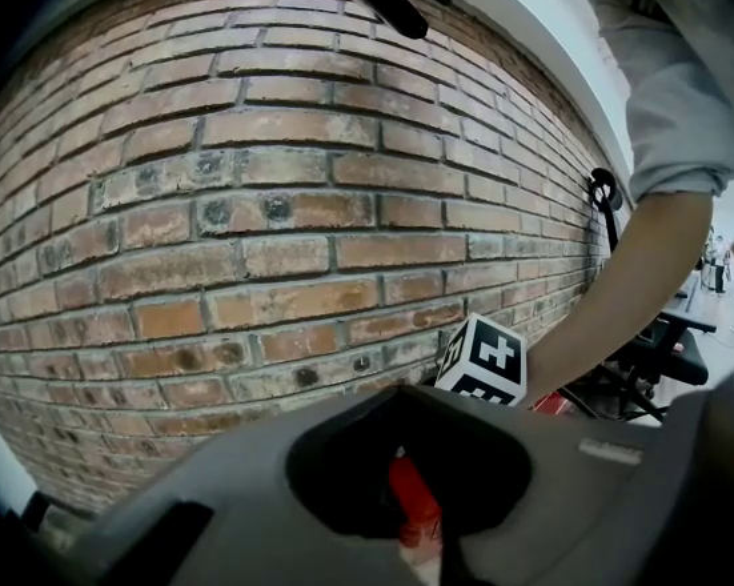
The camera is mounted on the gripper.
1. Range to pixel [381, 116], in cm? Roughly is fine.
25 centimeters
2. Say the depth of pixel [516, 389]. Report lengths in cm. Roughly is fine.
13 centimeters
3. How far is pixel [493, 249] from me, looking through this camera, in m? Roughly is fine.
0.37 meters
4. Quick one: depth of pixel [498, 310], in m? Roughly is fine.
0.41 meters
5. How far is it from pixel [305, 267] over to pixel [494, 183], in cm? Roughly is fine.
40 centimeters
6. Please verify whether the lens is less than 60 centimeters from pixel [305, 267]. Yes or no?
Yes
